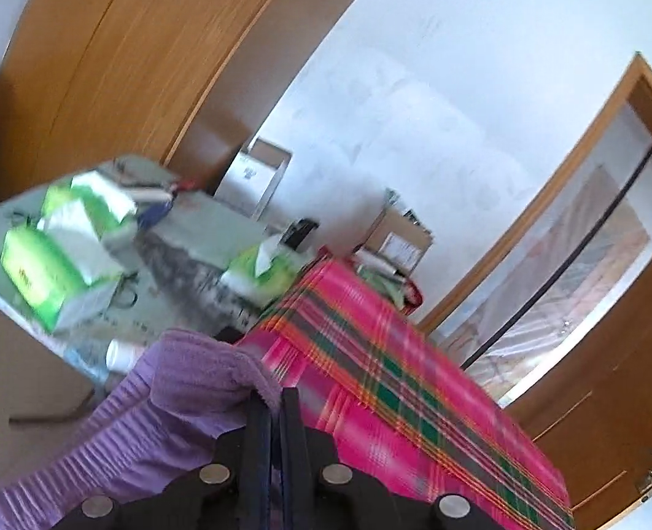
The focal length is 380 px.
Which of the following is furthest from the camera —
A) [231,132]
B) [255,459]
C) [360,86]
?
[360,86]

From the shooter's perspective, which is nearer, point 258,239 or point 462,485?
point 462,485

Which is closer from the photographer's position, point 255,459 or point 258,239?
point 255,459

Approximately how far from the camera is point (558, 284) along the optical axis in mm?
1618

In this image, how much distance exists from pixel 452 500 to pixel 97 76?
110.3 cm

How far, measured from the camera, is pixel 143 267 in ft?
1.73

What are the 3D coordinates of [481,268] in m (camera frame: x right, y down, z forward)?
(0.604, 0.005, 1.374)

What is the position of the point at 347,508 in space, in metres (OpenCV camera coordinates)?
(0.006, 0.048, 0.064)

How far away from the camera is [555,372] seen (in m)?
1.66

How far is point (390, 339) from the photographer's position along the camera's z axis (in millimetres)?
587

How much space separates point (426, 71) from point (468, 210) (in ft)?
1.73

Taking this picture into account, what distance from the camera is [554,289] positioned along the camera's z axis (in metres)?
1.63

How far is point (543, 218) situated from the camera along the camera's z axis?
1.53 m

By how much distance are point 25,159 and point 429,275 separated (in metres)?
1.50

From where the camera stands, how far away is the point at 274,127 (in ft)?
4.43

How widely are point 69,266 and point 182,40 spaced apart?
667mm

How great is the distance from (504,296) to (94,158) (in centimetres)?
176.5

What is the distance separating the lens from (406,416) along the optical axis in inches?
17.18

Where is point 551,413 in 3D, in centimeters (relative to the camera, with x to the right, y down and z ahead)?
(109.6, 66.1, 146.0)

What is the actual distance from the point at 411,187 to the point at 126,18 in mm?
1071

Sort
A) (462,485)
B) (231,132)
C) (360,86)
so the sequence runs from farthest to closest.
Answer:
(360,86) > (231,132) > (462,485)

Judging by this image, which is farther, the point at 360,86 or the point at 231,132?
the point at 360,86

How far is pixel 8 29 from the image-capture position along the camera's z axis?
2.378 ft
